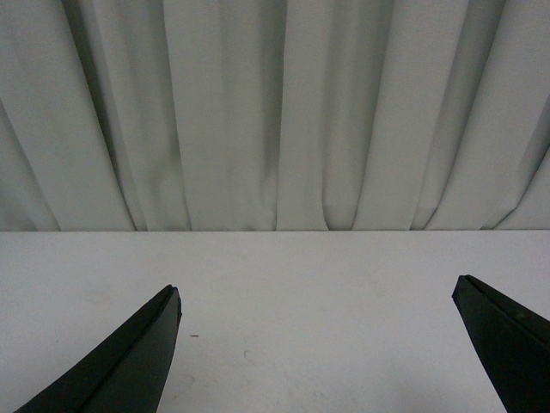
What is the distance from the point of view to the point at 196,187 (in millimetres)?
528

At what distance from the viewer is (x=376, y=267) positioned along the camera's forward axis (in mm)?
509

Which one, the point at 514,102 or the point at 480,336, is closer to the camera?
the point at 480,336

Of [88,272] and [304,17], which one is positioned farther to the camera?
[88,272]

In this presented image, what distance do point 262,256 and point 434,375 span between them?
0.275 meters

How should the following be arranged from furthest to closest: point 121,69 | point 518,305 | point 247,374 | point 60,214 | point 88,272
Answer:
point 60,214, point 88,272, point 121,69, point 247,374, point 518,305

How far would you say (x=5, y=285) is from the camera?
47.9cm

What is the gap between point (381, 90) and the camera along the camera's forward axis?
0.428 metres

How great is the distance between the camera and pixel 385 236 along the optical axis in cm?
57.9

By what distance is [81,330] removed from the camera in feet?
1.347

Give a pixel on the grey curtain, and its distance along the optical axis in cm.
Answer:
(276, 111), 46.6 cm

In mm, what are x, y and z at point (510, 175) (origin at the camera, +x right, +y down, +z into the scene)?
(345, -51, 499)

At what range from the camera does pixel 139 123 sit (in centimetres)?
46.9

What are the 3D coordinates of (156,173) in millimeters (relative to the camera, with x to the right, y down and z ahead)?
(-182, -57, 526)

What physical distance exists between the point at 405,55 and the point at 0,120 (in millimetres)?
540

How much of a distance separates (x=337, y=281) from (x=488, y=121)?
0.293 metres

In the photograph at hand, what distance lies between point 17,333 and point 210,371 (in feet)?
0.810

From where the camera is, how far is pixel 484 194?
20.68 inches
